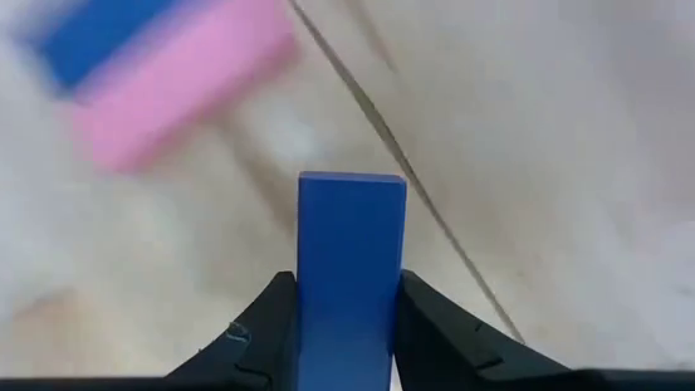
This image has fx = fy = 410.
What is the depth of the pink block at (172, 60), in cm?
11.9
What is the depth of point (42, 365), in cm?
17.7
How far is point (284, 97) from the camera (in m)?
0.14
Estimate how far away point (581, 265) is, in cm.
13.5
